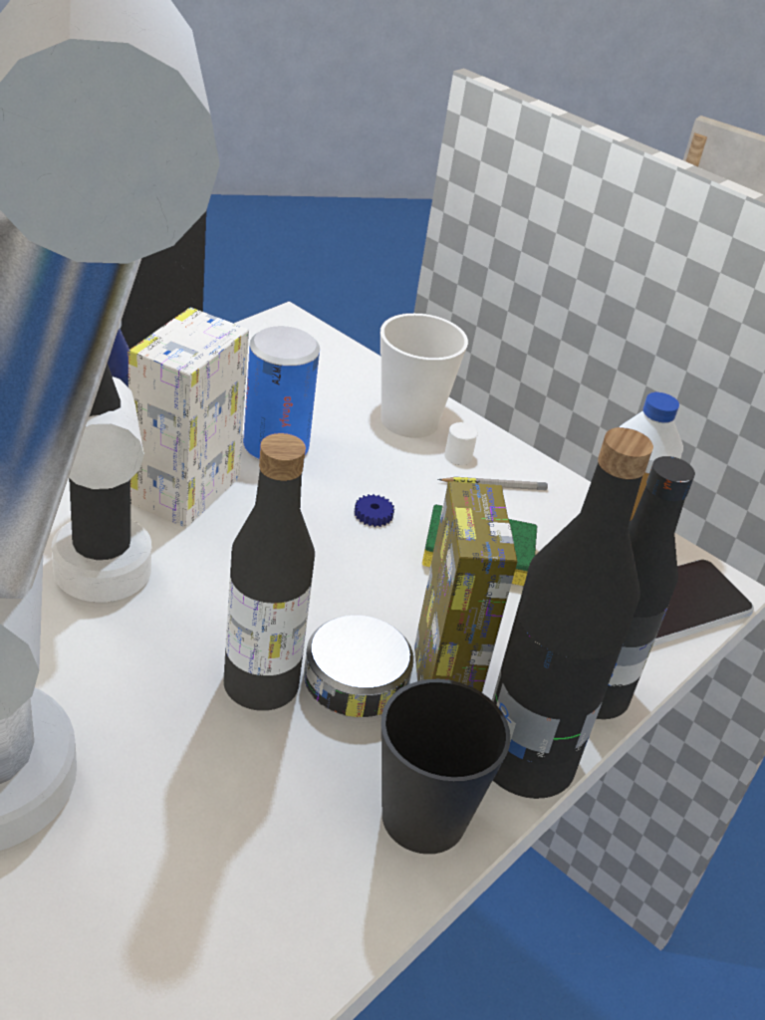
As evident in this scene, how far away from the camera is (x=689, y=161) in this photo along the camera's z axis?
92.63 inches

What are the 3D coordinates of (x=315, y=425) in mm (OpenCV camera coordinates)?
(-69, -87, 1202)

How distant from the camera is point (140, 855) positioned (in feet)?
2.587

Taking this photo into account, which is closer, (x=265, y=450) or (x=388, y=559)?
(x=265, y=450)

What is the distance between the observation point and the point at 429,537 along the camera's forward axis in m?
1.048

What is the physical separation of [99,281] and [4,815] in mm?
384

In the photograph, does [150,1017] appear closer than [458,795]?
Yes

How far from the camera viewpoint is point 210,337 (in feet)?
3.275

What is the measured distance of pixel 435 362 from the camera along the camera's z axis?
113.7 cm

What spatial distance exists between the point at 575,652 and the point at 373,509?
0.362 m

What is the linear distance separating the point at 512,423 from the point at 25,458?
1.050 m

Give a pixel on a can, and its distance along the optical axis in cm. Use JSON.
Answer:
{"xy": [357, 665], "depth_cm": 90.1}

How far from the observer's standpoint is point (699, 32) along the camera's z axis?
374.4 centimetres

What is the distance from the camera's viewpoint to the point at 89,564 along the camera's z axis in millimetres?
950

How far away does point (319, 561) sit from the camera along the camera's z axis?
1.041m

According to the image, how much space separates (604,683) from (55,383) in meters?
0.426

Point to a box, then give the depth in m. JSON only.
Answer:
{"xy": [466, 586], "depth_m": 0.816}

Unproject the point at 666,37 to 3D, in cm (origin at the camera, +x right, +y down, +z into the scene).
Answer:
(90.9, -151.0, 373.0)

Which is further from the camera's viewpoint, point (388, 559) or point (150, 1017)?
point (388, 559)
